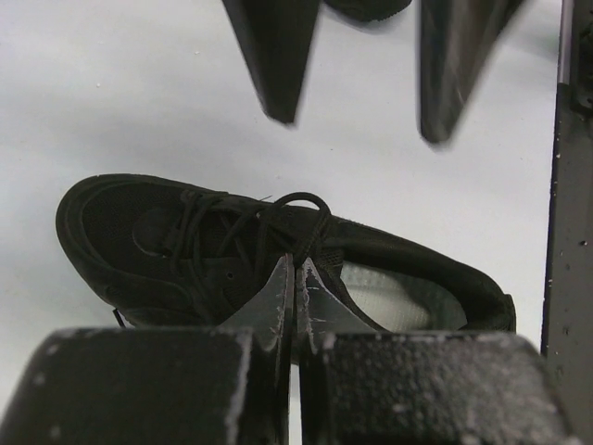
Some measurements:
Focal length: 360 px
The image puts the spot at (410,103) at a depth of 14 inches.
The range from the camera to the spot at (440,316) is 9 inches.
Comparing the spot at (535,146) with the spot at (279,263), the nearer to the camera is the spot at (279,263).
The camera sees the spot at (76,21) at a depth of 13 inches.
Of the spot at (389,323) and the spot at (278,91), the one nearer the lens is the spot at (278,91).
